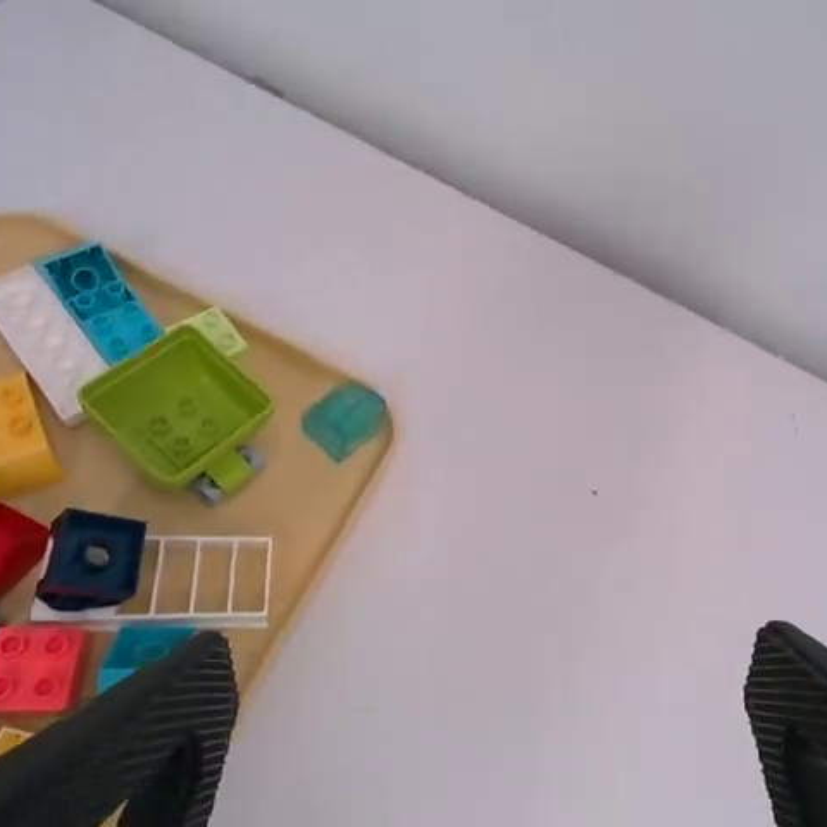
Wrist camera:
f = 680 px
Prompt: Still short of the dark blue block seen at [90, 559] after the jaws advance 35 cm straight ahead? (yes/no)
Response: No.

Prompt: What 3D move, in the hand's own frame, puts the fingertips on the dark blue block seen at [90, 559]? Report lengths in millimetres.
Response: Left 163 mm / down 97 mm / forward 149 mm.

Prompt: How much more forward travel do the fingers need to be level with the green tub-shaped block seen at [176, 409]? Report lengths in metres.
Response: 0.234 m.

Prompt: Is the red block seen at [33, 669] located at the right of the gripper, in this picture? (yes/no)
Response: No.

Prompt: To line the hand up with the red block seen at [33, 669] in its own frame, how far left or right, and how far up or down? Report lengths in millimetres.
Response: Left 186 mm / down 137 mm.

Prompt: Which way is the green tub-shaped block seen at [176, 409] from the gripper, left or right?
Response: Left.

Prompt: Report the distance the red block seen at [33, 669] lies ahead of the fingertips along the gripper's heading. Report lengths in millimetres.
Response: 128 mm.

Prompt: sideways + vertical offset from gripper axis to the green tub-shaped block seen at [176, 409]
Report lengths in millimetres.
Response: Left 158 mm / down 70 mm.

